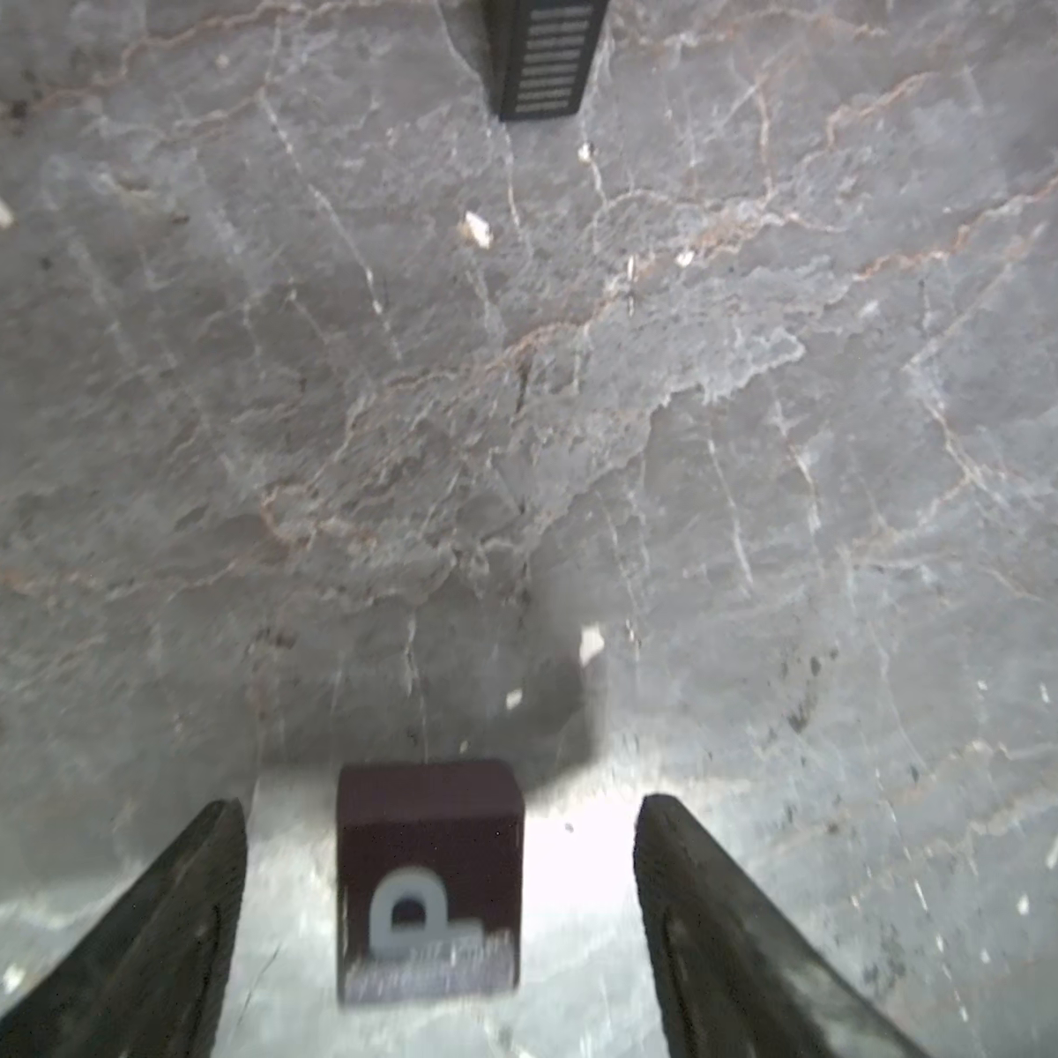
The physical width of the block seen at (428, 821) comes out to three centimetres.
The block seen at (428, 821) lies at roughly nine centimetres from the camera.
